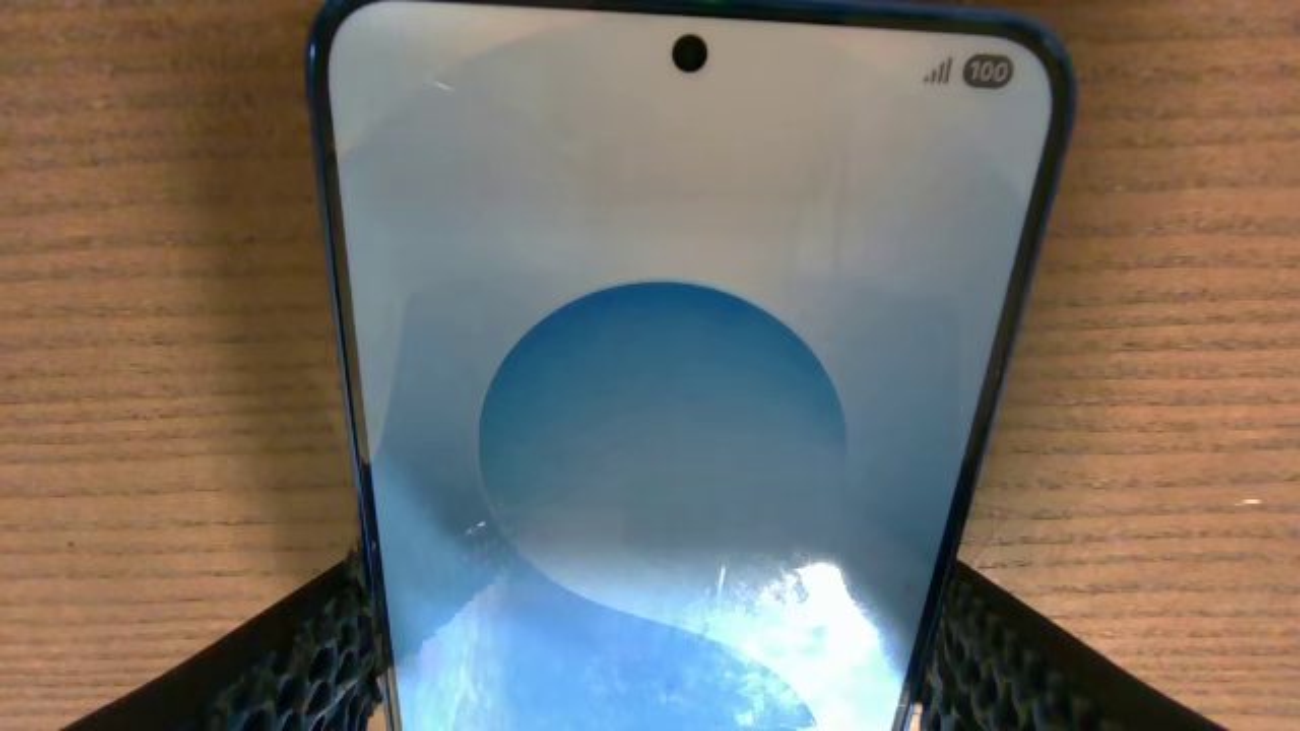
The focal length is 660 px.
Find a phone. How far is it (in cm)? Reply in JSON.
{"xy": [687, 206], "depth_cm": 7.0}
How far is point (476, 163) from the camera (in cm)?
6.8
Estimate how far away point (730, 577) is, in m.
0.086
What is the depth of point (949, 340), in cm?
7.5
